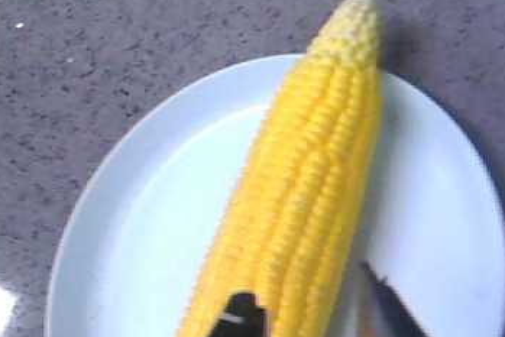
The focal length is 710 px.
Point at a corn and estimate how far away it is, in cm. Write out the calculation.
Location: (282, 242)
Endpoints: (230, 200), (351, 244)
Size in the image = √((351 - 230)² + (244 - 200)²) = 129 px
Real size ≈ 4.6 cm
Depth = focal length × real size / size in the image = 710 × 4.6 / 129 = 25.3 cm
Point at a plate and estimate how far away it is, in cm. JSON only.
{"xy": [141, 227], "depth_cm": 31.0}
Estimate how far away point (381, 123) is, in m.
0.285
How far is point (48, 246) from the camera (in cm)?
32.9
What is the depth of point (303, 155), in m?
0.246
